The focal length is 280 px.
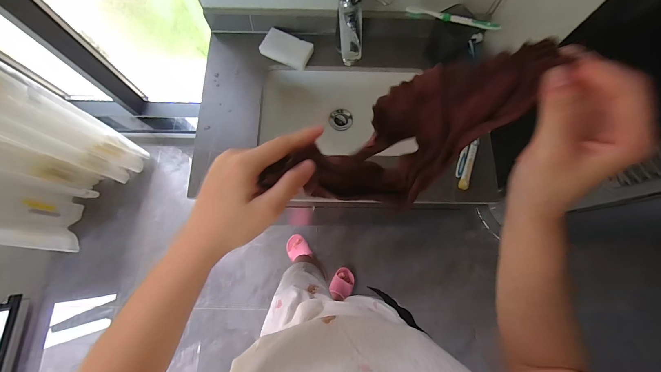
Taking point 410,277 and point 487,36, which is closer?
point 487,36

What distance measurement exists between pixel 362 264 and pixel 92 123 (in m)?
1.218

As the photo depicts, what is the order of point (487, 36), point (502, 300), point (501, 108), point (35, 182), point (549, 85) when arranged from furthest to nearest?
1. point (35, 182)
2. point (487, 36)
3. point (502, 300)
4. point (501, 108)
5. point (549, 85)

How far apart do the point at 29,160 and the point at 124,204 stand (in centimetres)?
38.0

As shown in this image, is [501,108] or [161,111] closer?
[501,108]

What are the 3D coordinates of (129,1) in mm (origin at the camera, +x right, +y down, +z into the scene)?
(-802, -740, 1110)

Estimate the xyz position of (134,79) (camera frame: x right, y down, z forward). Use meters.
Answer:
(-0.887, -0.483, 1.257)

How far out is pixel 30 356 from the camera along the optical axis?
46.43 inches

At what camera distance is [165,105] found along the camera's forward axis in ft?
4.419

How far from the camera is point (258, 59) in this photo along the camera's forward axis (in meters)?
0.602

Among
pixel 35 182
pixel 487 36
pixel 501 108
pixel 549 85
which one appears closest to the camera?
pixel 549 85

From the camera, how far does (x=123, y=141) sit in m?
1.183

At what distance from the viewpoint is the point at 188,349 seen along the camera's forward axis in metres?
1.175

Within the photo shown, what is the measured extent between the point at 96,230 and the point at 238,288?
2.373ft

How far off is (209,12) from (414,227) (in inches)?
42.36

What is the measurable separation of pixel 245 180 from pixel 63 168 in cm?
137.1

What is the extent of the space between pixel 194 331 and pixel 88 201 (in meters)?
0.750

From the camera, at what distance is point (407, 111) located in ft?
0.793

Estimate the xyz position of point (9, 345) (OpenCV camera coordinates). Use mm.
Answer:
(-1294, 645, 1121)

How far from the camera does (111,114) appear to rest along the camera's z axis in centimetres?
156.0

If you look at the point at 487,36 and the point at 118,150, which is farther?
the point at 118,150

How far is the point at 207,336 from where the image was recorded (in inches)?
48.24

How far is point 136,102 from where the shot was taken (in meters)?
1.254
